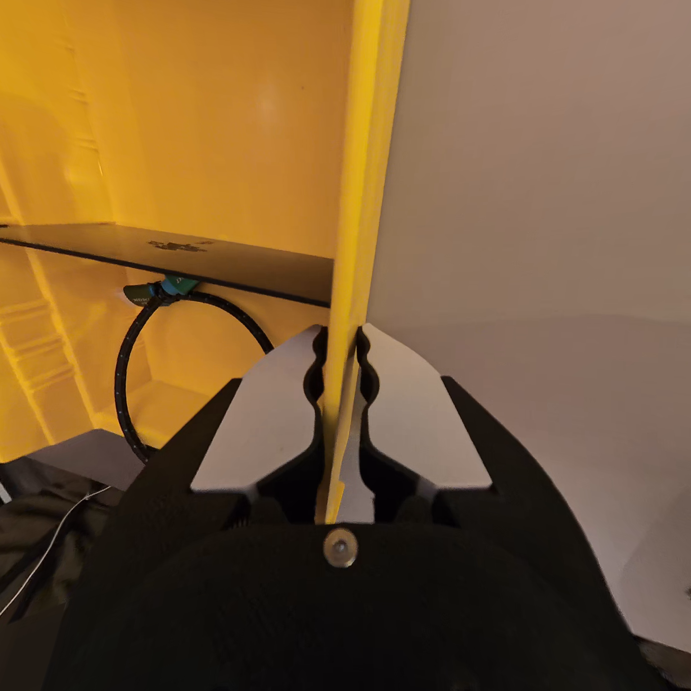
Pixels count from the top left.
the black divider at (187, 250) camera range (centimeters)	14.8
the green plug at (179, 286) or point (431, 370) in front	point (431, 370)
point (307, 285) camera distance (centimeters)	11.8
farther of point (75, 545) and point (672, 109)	point (75, 545)
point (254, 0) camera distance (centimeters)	13.2
